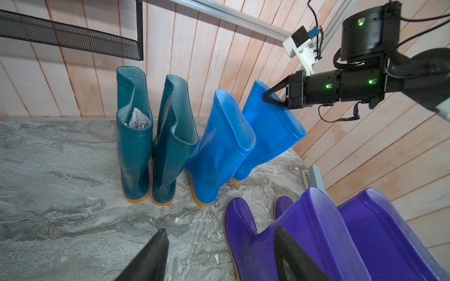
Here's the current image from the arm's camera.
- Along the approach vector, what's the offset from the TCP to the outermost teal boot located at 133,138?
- about 14.0 centimeters
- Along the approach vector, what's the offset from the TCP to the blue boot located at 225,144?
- about 20.2 centimeters
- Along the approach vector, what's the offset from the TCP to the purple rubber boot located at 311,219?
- about 8.6 centimeters
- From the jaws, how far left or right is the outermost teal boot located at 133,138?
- left 12.4 centimeters
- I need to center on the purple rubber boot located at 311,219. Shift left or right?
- right
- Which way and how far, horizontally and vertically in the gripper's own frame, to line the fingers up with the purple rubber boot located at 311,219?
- right 12.4 centimeters, down 9.6 centimeters
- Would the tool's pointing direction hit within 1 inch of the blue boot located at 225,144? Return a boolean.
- false
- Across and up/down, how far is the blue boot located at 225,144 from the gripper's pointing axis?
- right 0.9 centimeters, down 4.8 centimeters
